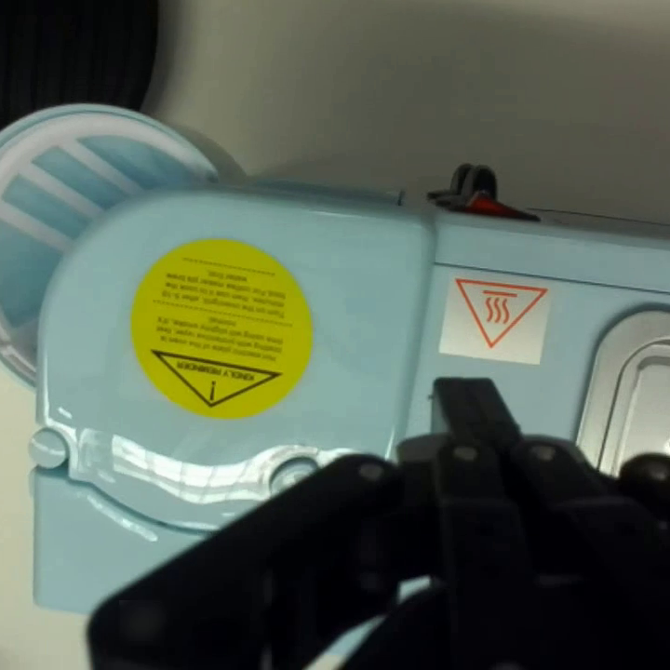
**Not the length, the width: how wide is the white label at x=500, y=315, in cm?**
~3.5 cm

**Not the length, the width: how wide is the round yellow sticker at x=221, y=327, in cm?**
~6.5 cm

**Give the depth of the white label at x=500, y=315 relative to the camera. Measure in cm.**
~23.6 cm

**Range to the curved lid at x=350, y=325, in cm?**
~23.5 cm

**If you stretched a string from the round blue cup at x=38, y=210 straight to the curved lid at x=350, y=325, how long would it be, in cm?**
~13.5 cm

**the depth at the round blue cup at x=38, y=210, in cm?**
~27.0 cm

